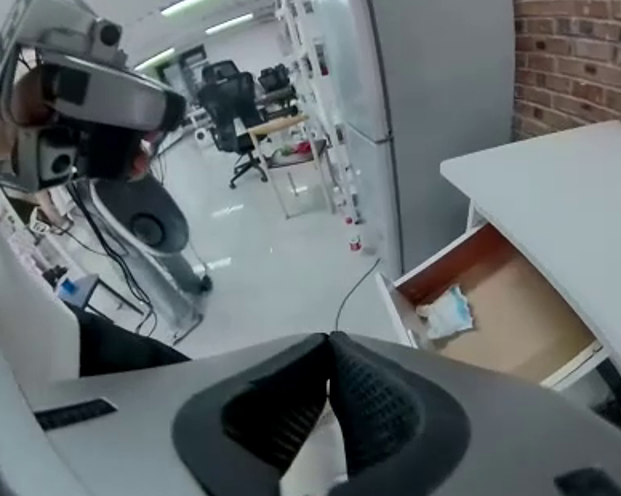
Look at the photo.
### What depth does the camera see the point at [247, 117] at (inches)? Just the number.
85

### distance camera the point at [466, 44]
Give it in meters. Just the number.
0.49

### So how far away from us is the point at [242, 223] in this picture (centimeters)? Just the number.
197

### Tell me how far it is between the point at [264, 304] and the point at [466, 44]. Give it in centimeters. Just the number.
143

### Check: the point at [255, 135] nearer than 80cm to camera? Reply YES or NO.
NO

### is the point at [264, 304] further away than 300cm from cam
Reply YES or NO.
NO

